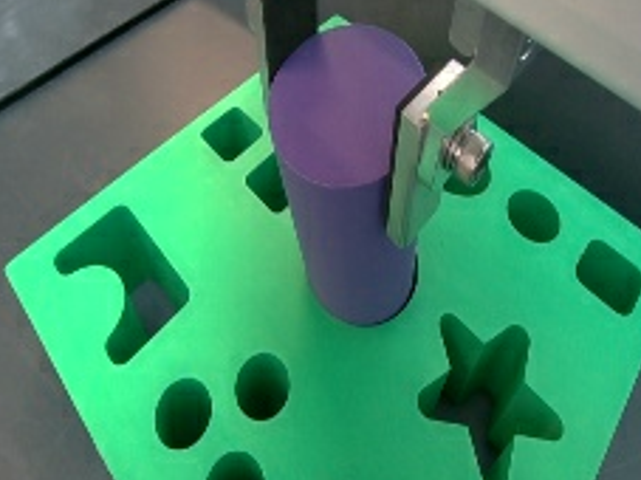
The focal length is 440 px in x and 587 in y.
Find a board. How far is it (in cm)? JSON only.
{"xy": [241, 272], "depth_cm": 20.2}
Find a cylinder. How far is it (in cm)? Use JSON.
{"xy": [357, 216], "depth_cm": 13.7}
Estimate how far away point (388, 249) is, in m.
0.156
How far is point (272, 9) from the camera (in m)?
0.136
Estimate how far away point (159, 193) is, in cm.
22.5
